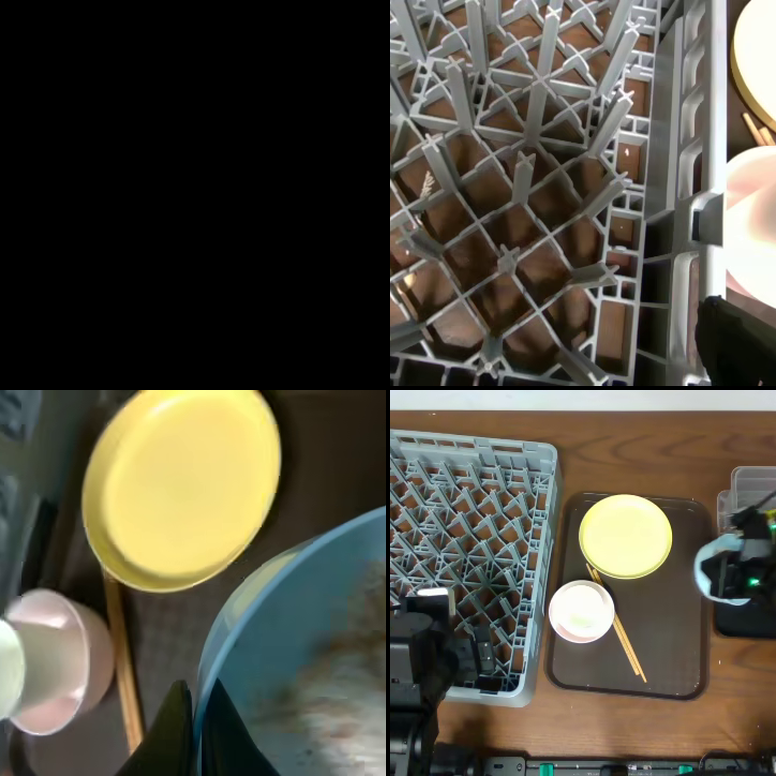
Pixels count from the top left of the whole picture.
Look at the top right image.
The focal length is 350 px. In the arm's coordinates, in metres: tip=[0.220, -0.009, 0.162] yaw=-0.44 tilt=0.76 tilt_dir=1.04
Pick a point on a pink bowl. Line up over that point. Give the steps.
Pink bowl: pixel (759, 204)
Spot straight below the gripper: (510, 307)
Offset right in the image ≈ 0.158 m
Offset up in the image ≈ 0.066 m
Image right, in the arm's axes = (cos(yaw), sin(yaw)) = (cos(-0.44), sin(-0.44)) = (0.905, -0.426)
Image up, in the arm's axes = (-sin(yaw), cos(yaw)) = (0.426, 0.905)
Move = offset right × image right + offset up × image up = 0.158 × (0.905, -0.426) + 0.066 × (0.426, 0.905) = (0.171, -0.008) m
Goal = tip + move = (0.220, -0.009) + (0.171, -0.008) = (0.391, -0.017) m
Distance to move = √(0.171² + (-0.008)²) = 0.171 m
Lined up to begin with (within 0.02 m)? 0.171 ≥ 0.02, so no
